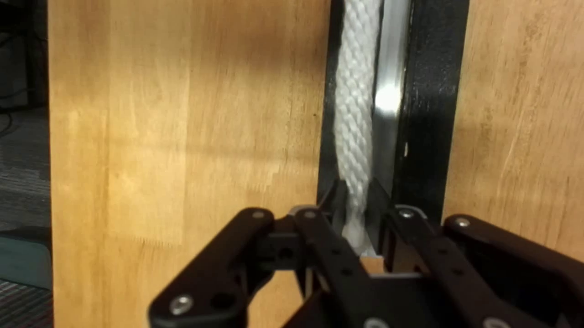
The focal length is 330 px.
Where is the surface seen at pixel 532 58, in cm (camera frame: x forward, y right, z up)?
(20.5, 14.6, 6.6)

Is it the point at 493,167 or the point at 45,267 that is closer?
the point at 493,167

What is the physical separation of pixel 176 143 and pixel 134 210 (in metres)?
0.076

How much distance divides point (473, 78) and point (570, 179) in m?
0.086

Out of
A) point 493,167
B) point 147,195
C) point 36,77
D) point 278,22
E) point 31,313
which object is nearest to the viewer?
point 493,167

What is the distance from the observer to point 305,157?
25.1cm

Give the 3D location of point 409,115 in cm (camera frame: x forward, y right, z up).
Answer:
(17.4, 6.0, 2.6)

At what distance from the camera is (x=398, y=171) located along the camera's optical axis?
0.585 feet

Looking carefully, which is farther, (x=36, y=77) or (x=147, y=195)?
(x=36, y=77)

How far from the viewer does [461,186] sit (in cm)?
22.5

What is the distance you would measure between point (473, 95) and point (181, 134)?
0.218 m

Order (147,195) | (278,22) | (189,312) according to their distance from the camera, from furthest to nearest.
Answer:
(147,195) > (278,22) > (189,312)

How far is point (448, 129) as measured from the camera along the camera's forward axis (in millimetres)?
170

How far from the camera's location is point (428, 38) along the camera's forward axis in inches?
6.57

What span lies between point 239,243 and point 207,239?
0.188m

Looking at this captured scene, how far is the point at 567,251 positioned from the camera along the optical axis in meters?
0.214

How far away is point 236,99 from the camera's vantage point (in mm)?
259

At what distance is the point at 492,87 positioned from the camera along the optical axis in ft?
0.698

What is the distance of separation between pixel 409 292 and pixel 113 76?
0.291 meters

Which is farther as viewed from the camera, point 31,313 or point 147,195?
point 31,313

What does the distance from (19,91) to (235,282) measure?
1.542 meters

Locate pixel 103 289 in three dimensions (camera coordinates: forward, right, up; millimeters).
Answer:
(320, -181, -118)

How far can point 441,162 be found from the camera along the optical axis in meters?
0.173
